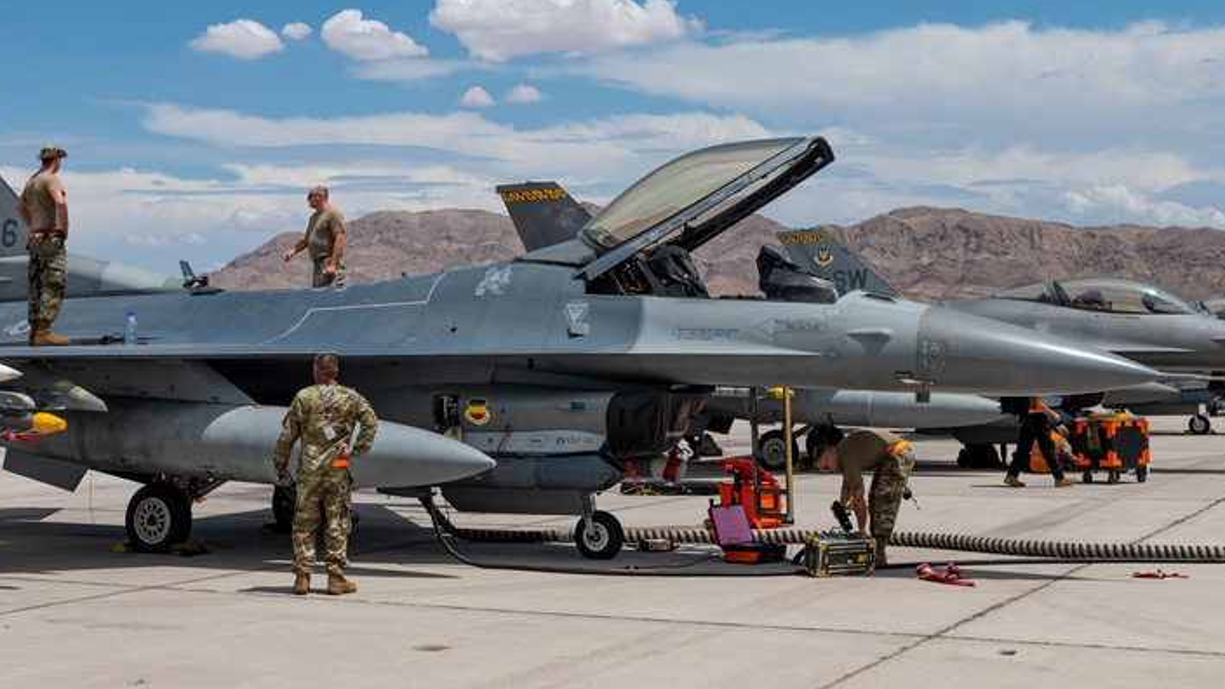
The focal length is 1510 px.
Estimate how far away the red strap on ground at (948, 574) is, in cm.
972.3
